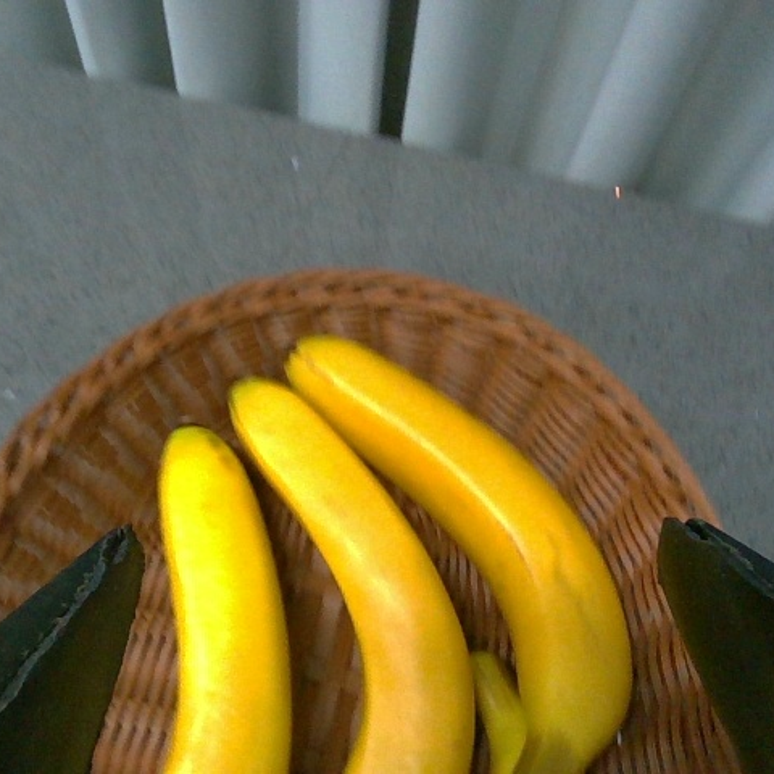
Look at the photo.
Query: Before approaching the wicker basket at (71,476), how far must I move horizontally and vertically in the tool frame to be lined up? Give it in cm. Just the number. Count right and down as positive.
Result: -11, 8
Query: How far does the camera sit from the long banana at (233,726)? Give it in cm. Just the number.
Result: 20
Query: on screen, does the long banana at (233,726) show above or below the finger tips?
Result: below
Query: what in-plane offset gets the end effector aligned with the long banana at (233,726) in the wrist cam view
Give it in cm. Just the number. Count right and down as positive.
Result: -4, 12
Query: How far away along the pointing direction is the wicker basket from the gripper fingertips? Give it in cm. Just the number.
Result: 12
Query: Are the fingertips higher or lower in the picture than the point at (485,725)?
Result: higher
